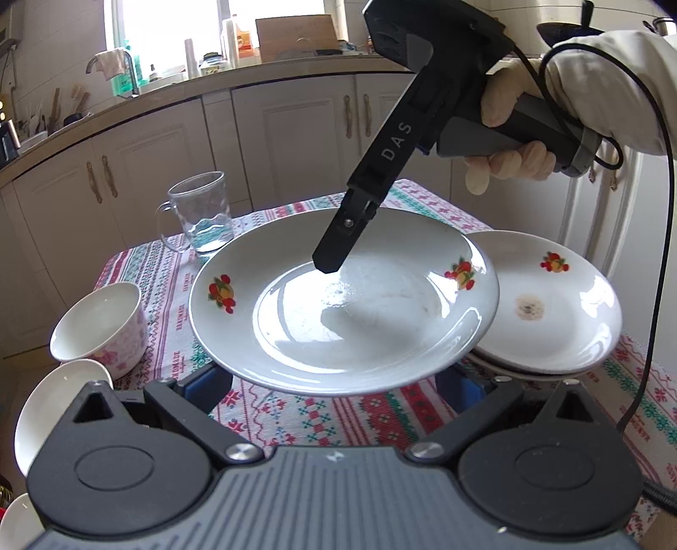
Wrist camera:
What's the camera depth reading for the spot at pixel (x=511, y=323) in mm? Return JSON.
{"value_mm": 236}
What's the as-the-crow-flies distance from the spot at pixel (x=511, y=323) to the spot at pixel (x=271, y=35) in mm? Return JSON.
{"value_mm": 1386}
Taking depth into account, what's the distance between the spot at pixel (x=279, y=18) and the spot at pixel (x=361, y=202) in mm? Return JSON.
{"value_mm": 1410}
